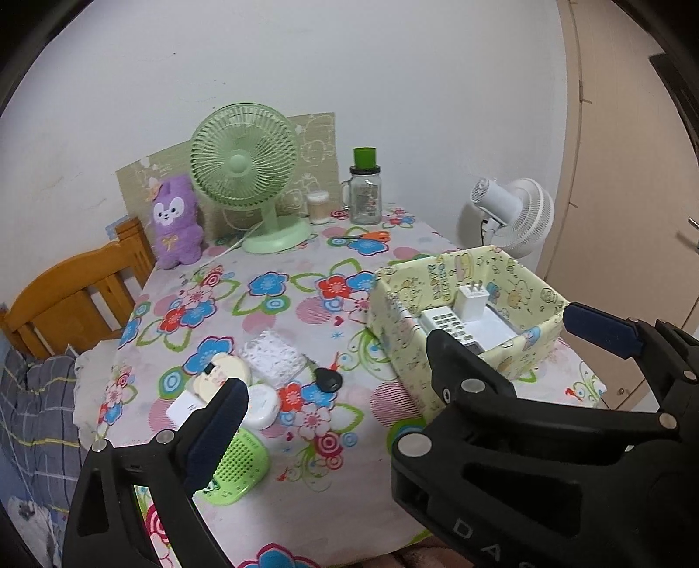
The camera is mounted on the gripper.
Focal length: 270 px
How far does the camera sit from the spot at pixel (426, 389), in cm? Return JSON.
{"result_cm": 22.6}
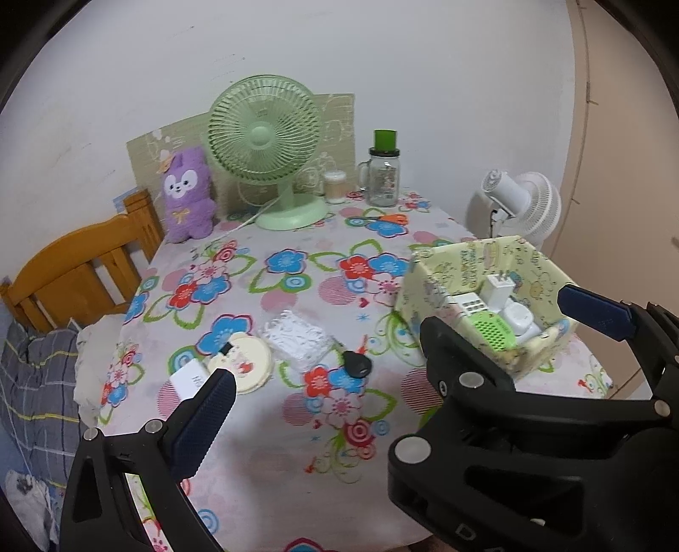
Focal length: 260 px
How far does the camera sit from the spot at pixel (541, 148), in cm? Return JSON.
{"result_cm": 72.9}
